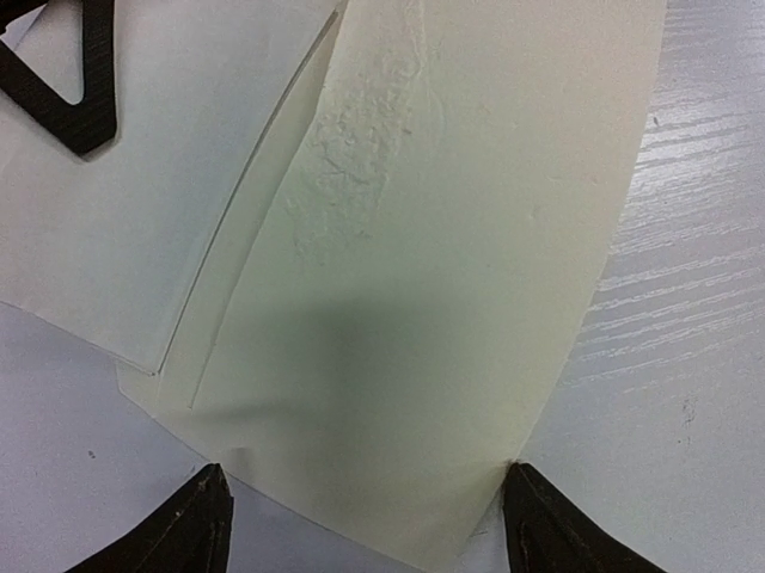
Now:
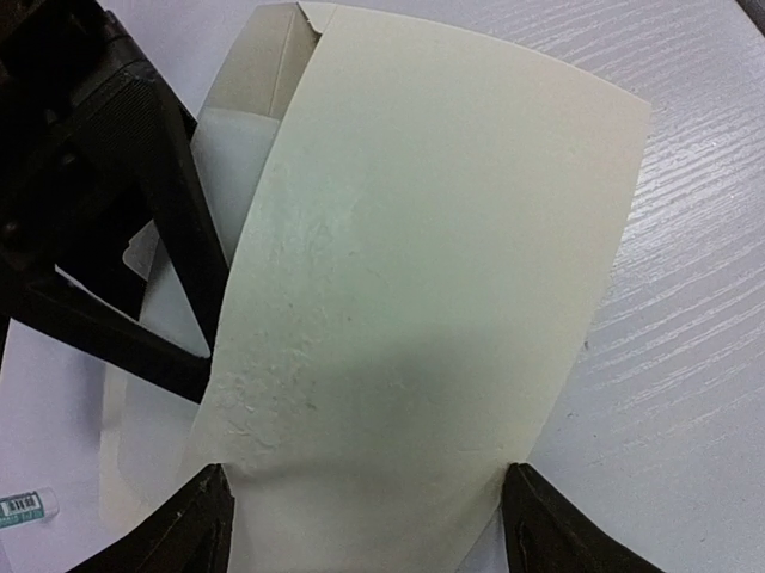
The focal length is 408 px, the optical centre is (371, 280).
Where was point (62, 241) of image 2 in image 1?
moved
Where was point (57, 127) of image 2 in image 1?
moved
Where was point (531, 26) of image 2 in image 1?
out of view
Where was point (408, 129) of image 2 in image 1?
out of view
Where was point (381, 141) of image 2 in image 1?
out of view
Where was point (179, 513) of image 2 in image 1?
on the gripper
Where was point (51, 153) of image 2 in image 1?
out of view
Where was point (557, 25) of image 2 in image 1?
out of view
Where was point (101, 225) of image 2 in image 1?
out of view
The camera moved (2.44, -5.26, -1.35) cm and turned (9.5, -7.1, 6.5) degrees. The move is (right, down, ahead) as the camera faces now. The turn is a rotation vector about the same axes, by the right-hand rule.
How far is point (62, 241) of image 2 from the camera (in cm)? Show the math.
Same point in image 1: it moved, so can't triangulate
Depth ≈ 7.2 cm
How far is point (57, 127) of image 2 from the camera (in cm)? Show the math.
Same point in image 1: it moved, so can't triangulate
Depth ≈ 5.6 cm
